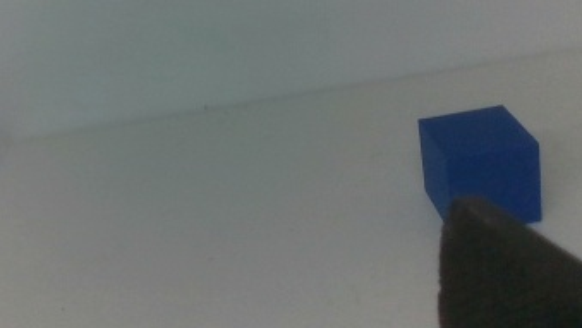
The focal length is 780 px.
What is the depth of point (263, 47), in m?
0.649
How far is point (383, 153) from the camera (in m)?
0.543
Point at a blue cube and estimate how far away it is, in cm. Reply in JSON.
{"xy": [481, 153], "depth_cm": 42.7}
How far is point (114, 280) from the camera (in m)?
0.472
